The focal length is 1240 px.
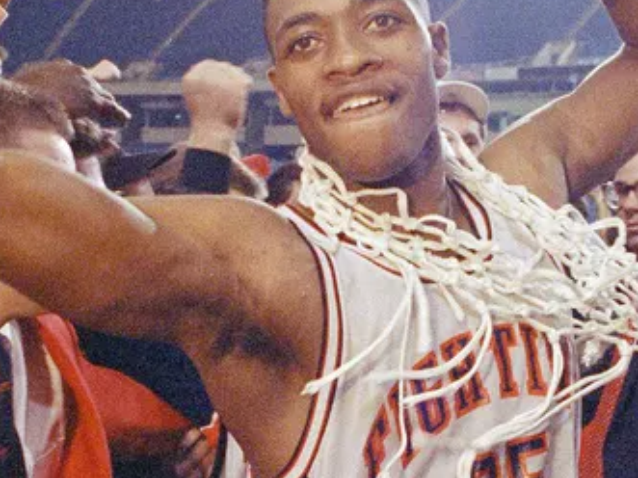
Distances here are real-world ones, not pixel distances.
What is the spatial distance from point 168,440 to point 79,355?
0.30 meters

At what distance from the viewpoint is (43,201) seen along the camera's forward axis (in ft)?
5.40

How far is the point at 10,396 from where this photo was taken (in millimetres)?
2320

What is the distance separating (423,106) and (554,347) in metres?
0.55

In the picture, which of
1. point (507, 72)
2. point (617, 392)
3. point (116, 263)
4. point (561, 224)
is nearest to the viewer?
point (116, 263)

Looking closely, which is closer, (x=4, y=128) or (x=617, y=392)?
(x=4, y=128)

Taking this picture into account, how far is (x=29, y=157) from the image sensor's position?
170cm

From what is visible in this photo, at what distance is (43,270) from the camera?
5.42 feet

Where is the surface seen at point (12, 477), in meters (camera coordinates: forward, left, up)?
(2.27, 0.56, -0.43)

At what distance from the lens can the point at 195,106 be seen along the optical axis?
14.0ft

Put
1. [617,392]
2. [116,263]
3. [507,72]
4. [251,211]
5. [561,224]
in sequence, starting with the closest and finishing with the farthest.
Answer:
[116,263], [251,211], [561,224], [617,392], [507,72]

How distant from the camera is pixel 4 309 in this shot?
2.33m

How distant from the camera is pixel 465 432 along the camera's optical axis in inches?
85.1

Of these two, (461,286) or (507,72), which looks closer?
(461,286)

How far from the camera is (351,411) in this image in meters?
2.07

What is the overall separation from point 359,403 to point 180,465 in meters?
1.10

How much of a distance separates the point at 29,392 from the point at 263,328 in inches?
26.1

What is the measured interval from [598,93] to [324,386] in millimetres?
1231

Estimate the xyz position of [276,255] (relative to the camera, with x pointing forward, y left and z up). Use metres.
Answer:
(2.06, 0.07, -0.03)

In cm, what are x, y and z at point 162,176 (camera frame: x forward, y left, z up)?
(448, 56, 22)

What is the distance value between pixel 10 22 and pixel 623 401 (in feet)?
65.6

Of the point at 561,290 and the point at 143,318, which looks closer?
the point at 143,318

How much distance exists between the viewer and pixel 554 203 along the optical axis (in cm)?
273
